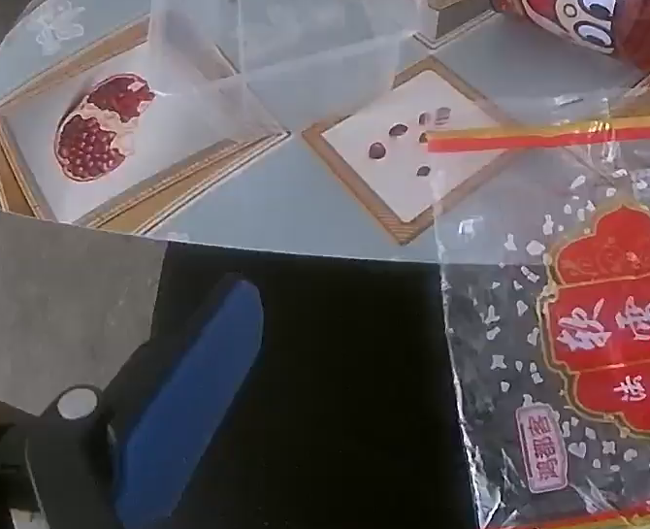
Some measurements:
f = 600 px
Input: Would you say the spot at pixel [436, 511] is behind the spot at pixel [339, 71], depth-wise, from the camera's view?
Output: Nope.
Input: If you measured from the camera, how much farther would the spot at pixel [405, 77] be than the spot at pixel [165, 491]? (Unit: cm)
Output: Around 18 centimeters, I think.
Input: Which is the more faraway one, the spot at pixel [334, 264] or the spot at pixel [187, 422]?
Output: The spot at pixel [334, 264] sits farther back.
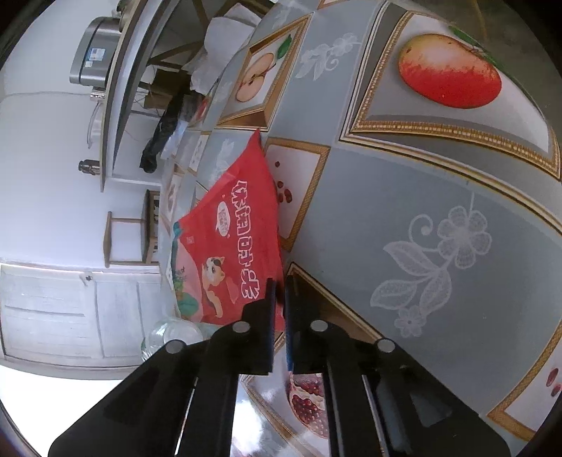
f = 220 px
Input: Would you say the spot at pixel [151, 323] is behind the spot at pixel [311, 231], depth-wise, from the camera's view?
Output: Yep.
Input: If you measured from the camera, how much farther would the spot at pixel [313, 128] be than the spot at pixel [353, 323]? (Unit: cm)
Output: Around 3 centimeters, I think.
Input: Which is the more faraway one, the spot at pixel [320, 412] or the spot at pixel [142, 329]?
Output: The spot at pixel [142, 329] sits farther back.
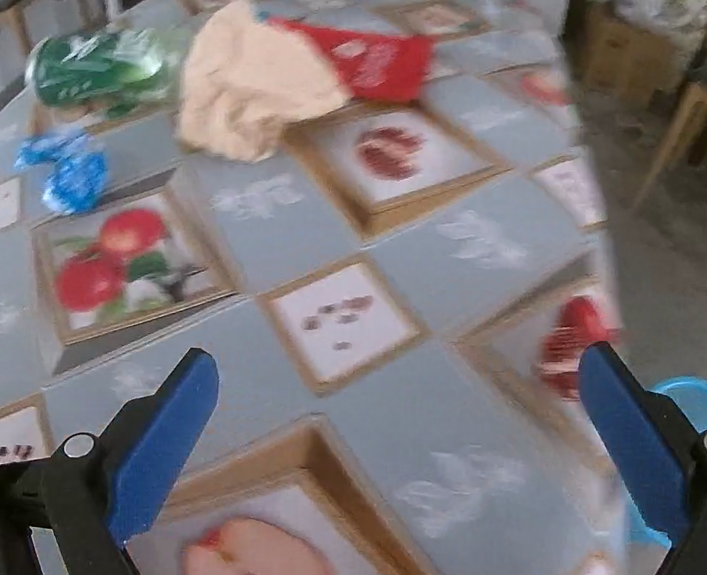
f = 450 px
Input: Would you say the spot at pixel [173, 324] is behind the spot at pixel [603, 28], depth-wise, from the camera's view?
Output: Nope.
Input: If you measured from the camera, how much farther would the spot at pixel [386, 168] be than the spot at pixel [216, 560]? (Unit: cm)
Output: Around 14 centimeters, I think.
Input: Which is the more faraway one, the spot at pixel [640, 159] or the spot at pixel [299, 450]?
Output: The spot at pixel [640, 159] sits farther back.
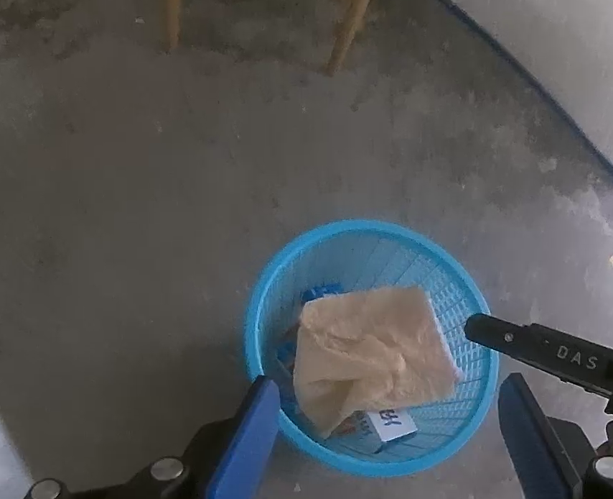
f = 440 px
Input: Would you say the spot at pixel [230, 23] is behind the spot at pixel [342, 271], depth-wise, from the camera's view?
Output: Yep.
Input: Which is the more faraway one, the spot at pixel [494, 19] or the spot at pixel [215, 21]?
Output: The spot at pixel [494, 19] sits farther back.
